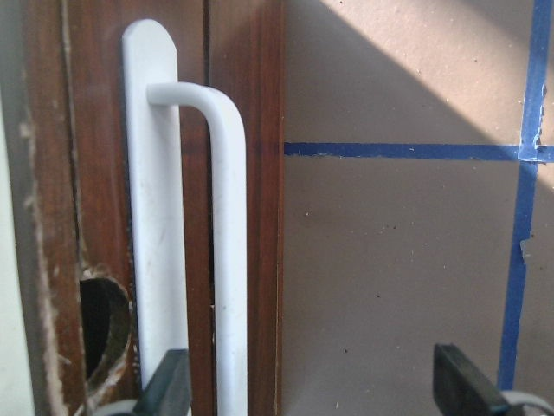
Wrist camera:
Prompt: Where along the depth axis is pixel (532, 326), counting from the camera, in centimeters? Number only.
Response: 25.8

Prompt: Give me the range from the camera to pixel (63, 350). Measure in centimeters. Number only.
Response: 11.6

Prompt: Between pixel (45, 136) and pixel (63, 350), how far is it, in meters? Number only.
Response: 0.061

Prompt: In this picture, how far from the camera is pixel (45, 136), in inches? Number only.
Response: 4.2

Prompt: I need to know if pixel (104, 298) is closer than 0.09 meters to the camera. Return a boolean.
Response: False

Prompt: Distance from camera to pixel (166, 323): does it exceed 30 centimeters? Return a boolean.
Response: False

